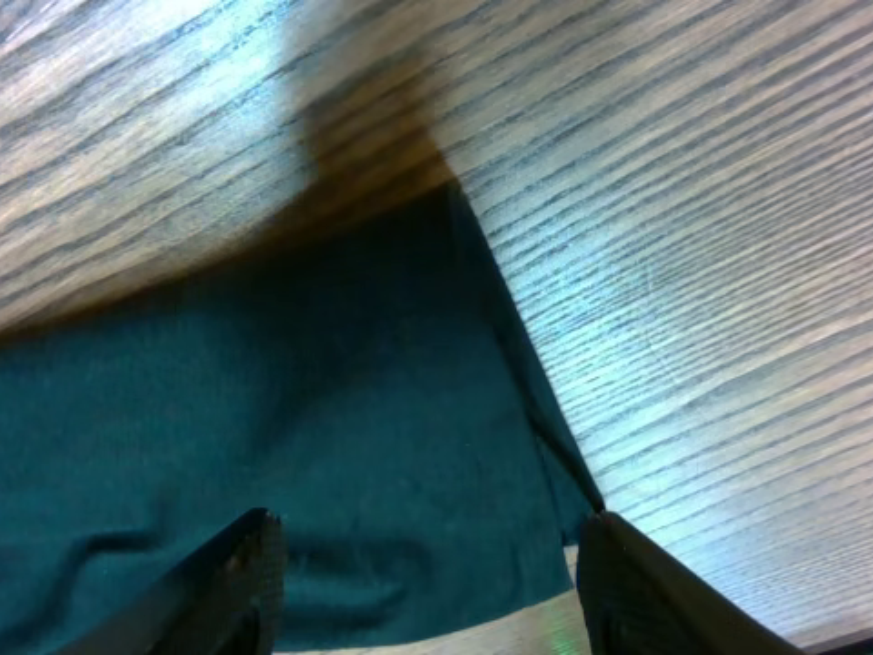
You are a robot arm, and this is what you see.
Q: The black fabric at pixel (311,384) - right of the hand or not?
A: no
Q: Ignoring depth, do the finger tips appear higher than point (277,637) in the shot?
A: yes
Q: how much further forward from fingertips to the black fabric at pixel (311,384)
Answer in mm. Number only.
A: 69
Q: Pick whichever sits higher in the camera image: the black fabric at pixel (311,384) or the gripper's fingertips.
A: the black fabric at pixel (311,384)
